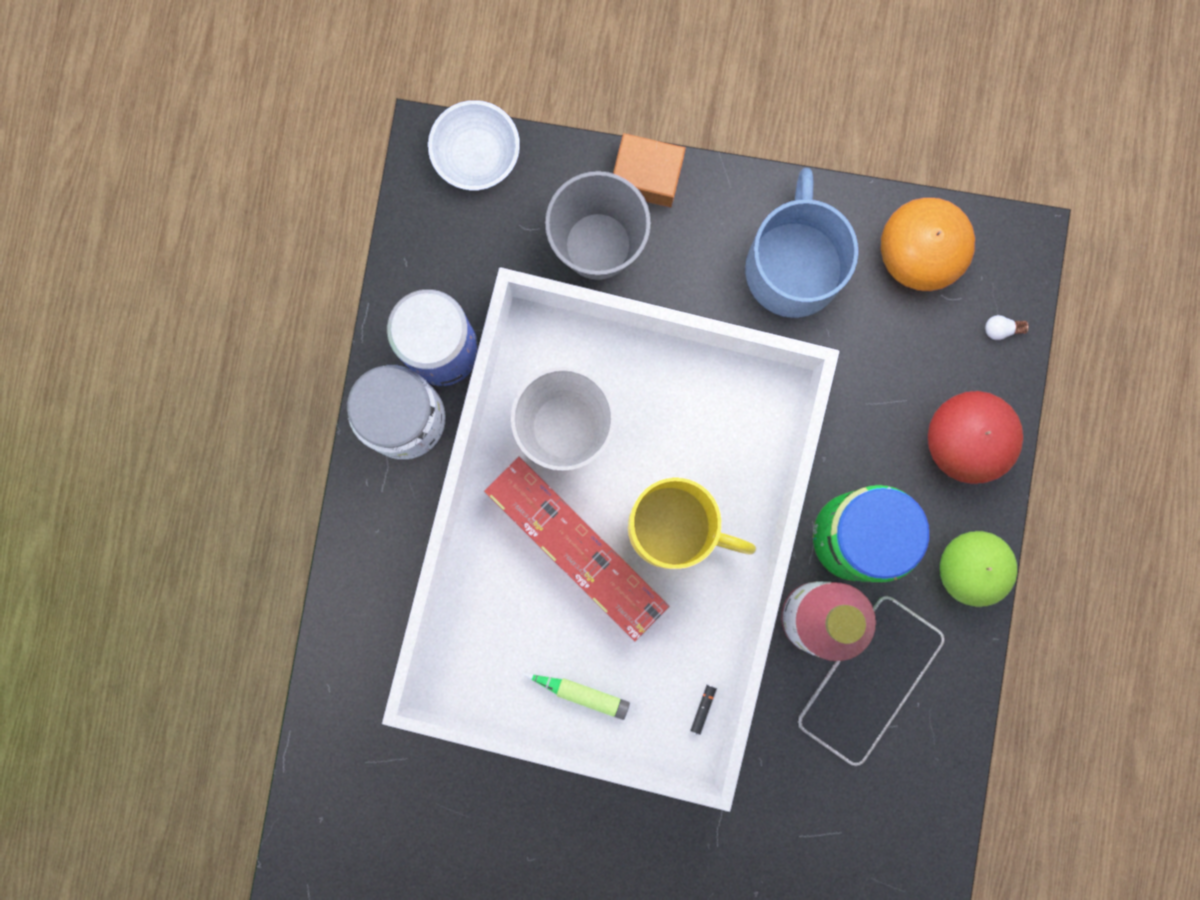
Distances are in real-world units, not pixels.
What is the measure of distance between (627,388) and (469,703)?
315 mm

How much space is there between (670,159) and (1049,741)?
1145 mm

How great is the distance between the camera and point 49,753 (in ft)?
6.701

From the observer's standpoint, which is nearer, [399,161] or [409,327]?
[409,327]

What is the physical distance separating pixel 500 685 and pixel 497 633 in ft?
0.151

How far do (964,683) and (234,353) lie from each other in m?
1.204

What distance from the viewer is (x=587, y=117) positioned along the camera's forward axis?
2.116 meters

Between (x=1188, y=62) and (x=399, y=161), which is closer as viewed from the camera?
(x=399, y=161)

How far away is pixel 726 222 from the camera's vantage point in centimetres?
133.9

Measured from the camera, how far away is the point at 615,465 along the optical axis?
1.318m

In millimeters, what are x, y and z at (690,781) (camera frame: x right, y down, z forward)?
(79, 289, 1275)

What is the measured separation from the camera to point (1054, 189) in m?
2.107

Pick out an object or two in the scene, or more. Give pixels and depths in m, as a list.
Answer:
- bottle [828,620]: 1.149 m
- marker [583,695]: 1.284 m

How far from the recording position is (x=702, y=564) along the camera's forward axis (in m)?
1.311

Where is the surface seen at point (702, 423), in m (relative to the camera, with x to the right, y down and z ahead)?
(0.093, -0.024, 1.321)

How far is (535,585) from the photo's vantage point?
1.309 meters

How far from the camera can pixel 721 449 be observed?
1.319m
